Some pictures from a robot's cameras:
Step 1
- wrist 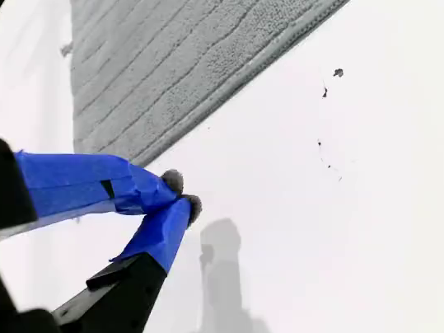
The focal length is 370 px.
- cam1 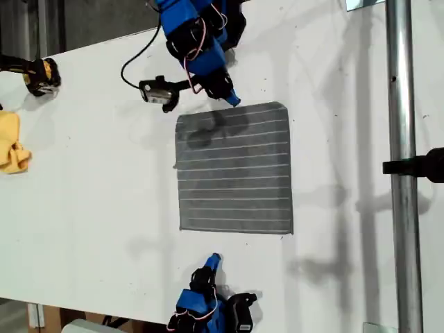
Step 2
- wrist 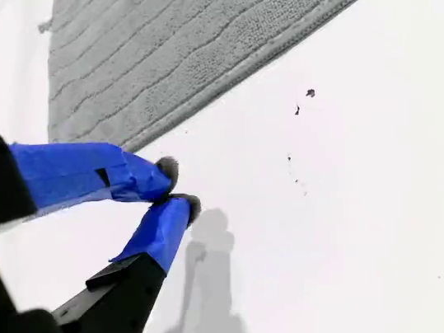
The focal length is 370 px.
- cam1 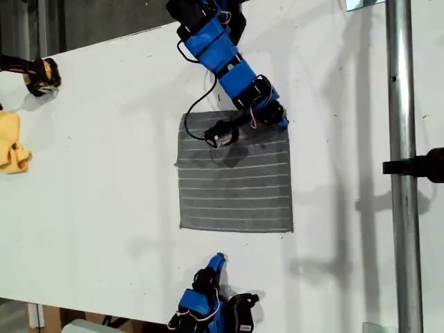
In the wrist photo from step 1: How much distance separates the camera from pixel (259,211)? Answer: approximately 152 mm
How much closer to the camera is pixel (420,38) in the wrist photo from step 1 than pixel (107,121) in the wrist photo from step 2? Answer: 115 mm
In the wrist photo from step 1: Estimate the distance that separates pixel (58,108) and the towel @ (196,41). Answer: approximately 184 mm
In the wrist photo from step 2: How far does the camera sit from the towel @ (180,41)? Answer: approximately 220 mm
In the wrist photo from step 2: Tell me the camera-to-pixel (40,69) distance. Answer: approximately 345 mm
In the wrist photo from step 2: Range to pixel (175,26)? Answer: approximately 229 mm
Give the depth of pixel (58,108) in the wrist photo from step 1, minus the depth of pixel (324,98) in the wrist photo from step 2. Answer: 190 mm
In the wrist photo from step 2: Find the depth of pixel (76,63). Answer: approximately 300 mm
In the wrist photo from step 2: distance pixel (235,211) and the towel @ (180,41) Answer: approximately 115 mm
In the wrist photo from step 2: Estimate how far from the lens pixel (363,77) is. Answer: approximately 142 mm
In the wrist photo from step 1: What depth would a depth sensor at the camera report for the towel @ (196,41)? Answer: approximately 216 mm
